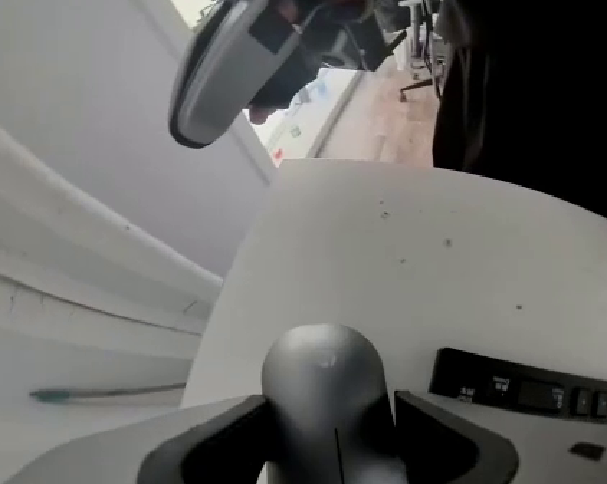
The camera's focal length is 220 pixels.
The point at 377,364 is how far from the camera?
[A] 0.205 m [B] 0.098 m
B
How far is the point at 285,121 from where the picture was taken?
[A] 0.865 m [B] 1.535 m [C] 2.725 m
B
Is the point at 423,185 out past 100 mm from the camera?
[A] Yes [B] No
A
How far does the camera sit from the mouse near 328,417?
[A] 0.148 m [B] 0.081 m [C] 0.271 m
B
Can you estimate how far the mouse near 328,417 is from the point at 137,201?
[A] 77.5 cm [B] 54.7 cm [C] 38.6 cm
A
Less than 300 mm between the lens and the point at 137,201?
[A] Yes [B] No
B
